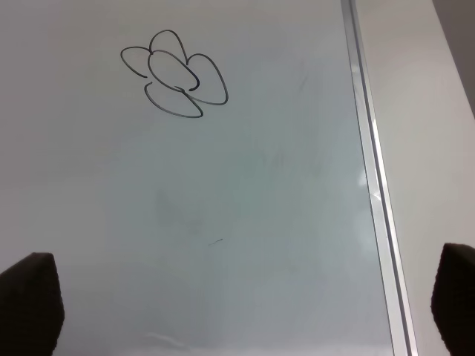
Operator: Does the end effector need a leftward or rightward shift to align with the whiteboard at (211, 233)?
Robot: left
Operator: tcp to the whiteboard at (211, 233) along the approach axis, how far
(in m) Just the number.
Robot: 0.267
